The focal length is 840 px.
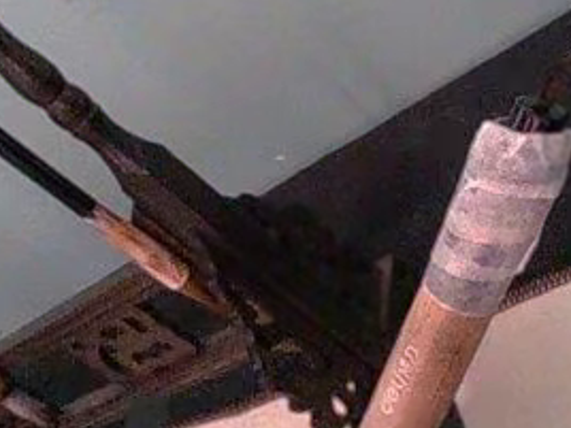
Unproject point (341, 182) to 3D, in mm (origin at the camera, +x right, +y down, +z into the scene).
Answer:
(29, -17, 440)

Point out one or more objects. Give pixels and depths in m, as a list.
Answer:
- handle (431, 354): 0.154 m

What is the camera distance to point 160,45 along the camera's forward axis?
436mm

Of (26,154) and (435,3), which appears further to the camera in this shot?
(435,3)

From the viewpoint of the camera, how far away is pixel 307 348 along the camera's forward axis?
277 mm

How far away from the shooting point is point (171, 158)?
257 mm

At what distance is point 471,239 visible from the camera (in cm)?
13.3

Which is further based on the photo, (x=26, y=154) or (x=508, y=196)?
(x=26, y=154)

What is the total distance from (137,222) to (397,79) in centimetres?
21.3

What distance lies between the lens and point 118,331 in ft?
1.048

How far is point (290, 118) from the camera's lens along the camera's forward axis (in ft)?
1.509

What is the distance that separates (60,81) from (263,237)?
84 mm

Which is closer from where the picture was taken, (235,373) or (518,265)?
(518,265)

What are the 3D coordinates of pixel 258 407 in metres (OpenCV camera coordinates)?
(-0.012, 0.084, 0.373)

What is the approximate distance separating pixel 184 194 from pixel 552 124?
14.7 centimetres

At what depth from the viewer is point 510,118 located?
127mm

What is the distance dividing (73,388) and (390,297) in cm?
13.8

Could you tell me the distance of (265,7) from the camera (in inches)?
16.18
